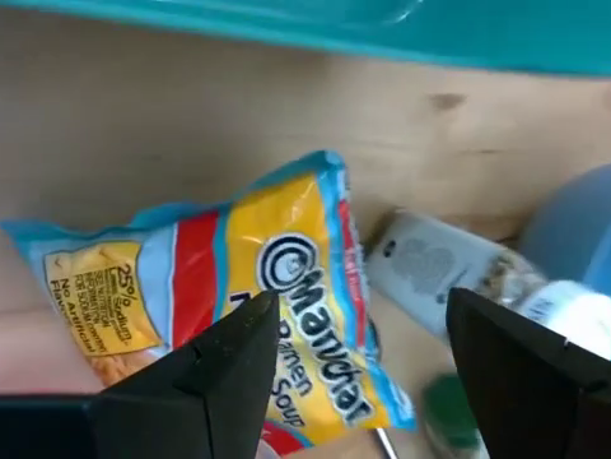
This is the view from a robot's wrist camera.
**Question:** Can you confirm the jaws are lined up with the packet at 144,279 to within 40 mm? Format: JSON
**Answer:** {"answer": false}

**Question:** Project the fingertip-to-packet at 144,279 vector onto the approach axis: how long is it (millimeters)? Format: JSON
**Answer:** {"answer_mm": 22}

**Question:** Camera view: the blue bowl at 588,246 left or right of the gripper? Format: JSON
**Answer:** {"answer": "right"}

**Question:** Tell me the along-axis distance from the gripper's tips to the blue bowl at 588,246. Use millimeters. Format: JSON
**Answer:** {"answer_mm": 72}

